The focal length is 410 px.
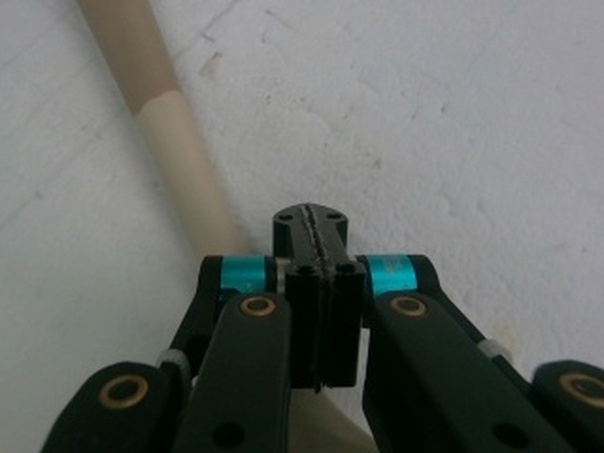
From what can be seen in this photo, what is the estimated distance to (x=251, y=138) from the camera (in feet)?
0.401

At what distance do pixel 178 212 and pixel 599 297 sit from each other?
119mm

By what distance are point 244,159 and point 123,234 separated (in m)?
0.040

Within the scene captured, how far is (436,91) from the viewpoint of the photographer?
135mm

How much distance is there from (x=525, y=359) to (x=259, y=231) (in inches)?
3.08

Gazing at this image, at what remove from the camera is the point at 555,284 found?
121 millimetres

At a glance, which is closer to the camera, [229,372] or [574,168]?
[229,372]

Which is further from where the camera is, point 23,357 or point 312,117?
point 312,117

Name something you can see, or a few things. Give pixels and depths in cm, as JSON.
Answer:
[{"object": "handle", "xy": [167, 121], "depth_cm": 11.5}]

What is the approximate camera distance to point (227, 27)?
5.23 inches

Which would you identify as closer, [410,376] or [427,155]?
[410,376]

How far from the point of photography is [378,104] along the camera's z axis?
131mm

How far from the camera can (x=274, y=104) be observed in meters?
0.126

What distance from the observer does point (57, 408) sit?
0.312 ft

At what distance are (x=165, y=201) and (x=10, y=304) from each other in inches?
1.91

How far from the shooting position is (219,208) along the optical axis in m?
0.109

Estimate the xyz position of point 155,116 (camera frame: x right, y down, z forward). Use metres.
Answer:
(-0.042, -0.032, 0.115)

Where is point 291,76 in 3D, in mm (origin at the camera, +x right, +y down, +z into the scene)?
(-4, -48, 130)
